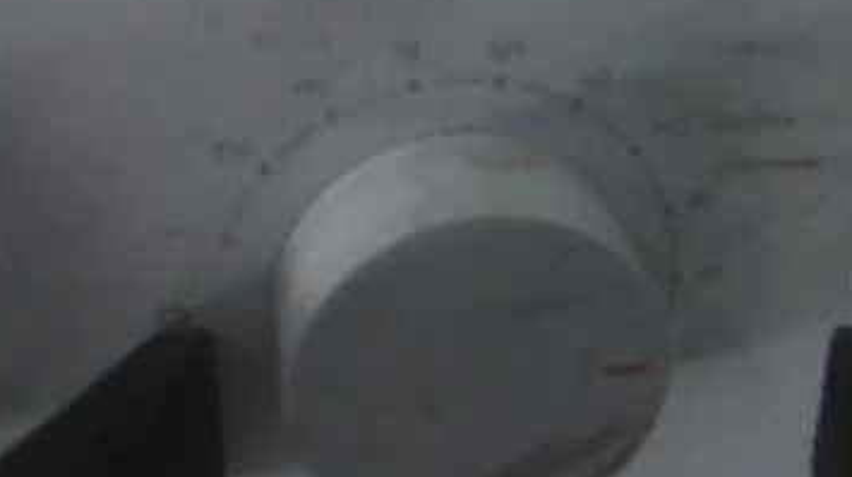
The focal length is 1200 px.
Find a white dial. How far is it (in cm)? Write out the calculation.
Pixel: (471, 329)
Endpoints: (277, 334), (668, 334)
Size in pixels = 668 - 277 = 391 px
Actual size ~ 3.7 cm
Distance from the camera = focal length * actual size / size in pixels = 1200 * 3.7 / 391 = 11.4 cm
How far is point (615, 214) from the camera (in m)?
0.125
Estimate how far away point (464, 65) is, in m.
0.116
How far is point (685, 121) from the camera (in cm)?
12.2
